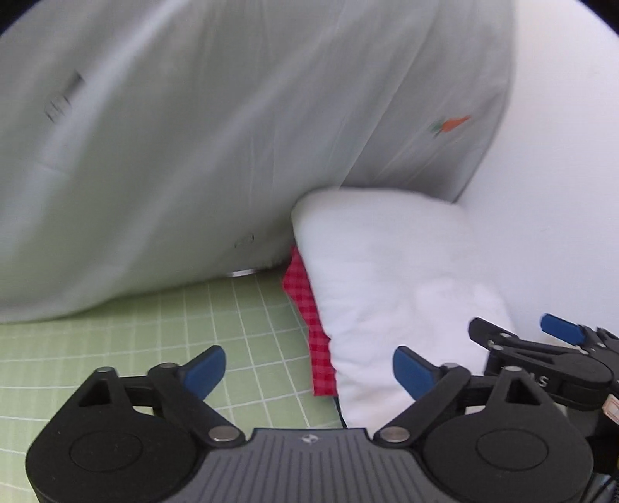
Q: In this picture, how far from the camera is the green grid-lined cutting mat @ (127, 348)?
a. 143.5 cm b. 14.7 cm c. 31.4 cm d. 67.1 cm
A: c.
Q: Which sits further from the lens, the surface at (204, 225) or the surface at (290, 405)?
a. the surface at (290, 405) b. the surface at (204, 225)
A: b.
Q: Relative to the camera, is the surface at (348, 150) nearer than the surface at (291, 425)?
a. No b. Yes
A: a.
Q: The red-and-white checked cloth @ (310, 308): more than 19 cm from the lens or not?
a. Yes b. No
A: a.
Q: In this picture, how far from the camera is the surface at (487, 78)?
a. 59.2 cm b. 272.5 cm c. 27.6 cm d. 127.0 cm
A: c.
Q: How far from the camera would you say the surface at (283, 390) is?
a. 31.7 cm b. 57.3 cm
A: a.
